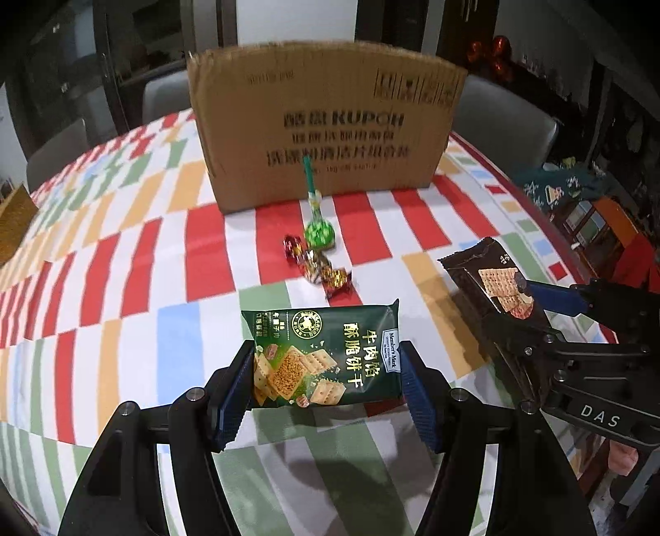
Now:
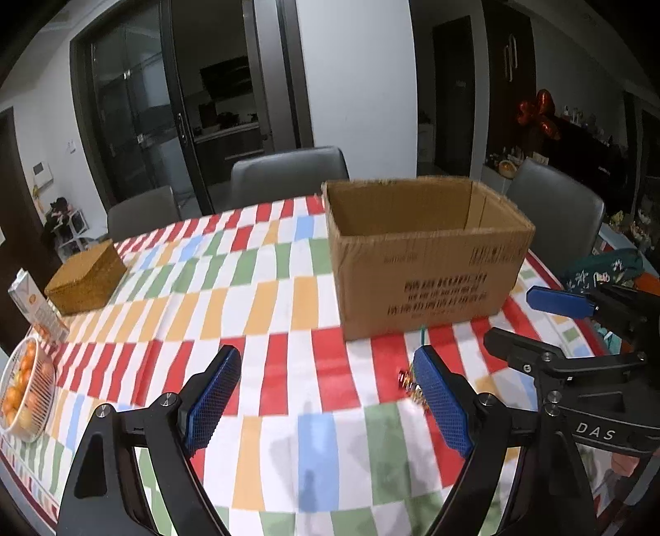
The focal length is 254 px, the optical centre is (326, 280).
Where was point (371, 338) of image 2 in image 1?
[257, 208]
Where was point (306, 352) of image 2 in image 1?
[178, 234]
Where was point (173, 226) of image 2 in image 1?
[84, 156]
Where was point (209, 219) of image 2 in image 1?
[117, 139]
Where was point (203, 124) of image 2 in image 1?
[132, 67]
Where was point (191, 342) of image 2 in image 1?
[73, 254]
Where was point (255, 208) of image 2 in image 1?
[162, 120]
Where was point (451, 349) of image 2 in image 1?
[366, 218]
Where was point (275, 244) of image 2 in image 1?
[172, 142]
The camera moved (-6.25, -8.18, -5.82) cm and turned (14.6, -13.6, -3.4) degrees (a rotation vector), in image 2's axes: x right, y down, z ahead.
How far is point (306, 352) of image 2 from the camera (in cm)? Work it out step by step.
Same point in image 1: (178, 234)
Lens distortion: too large to triangulate
Depth by eye ~ 30.3 cm
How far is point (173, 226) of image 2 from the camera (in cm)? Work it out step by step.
Same point in image 1: (84, 156)
Lens distortion: too large to triangulate
Depth by eye ~ 64.8 cm
